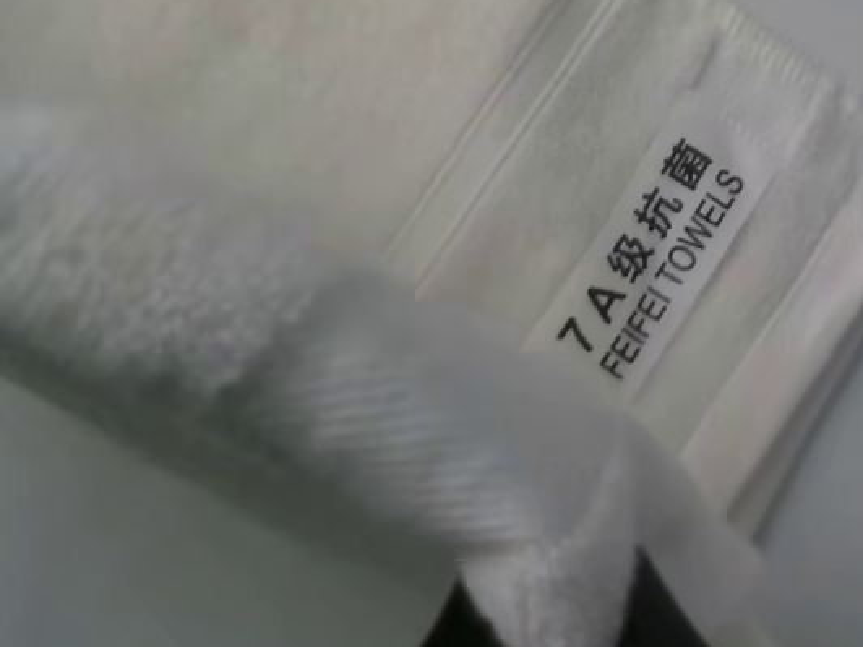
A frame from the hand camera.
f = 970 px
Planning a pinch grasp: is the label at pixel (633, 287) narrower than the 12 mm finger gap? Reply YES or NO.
NO.
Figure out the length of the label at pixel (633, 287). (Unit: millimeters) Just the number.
70
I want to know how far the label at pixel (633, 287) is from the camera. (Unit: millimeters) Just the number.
239
